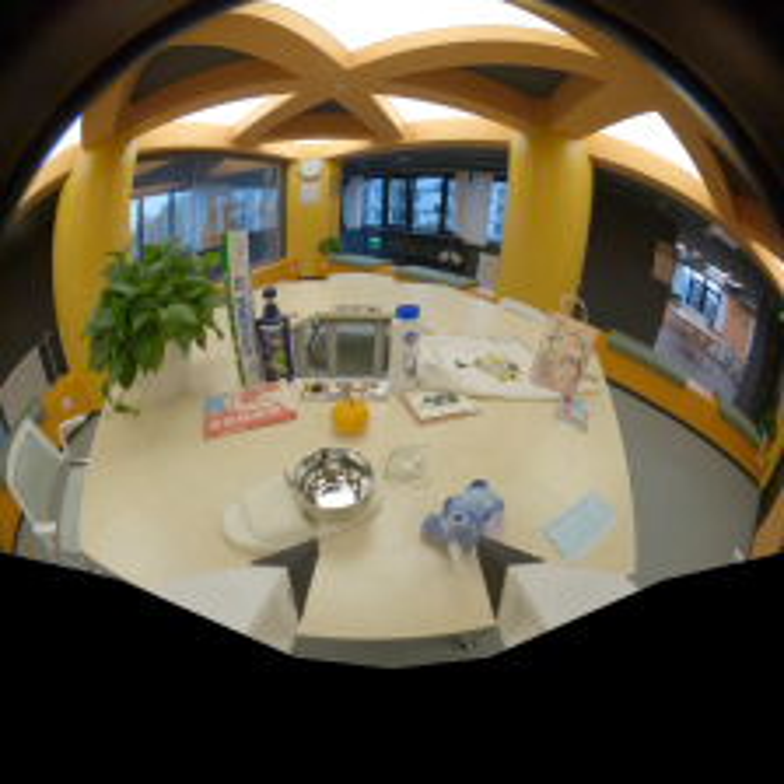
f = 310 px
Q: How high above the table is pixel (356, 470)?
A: 3.1 inches
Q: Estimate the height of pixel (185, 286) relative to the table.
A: 11.3 inches
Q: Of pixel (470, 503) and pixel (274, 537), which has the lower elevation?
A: pixel (274, 537)
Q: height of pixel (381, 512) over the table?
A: 0.0 inches
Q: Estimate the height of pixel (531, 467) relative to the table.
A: 0.0 inches
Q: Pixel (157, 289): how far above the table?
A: 11.9 inches
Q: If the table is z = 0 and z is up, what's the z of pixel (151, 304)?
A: 10.9 inches
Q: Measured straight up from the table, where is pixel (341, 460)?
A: 3.4 inches
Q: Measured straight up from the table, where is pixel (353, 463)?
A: 3.3 inches
